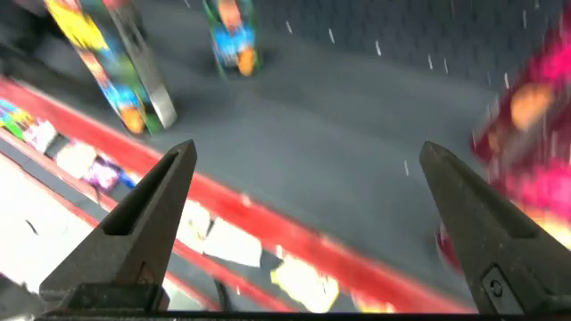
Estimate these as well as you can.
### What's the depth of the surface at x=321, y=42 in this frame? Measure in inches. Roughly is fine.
18in

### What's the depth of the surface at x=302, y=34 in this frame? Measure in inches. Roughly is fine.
19in

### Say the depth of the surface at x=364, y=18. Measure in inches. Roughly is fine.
16in

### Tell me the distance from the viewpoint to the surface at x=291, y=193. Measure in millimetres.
285mm

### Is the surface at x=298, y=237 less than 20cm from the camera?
no

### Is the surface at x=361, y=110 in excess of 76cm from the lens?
no

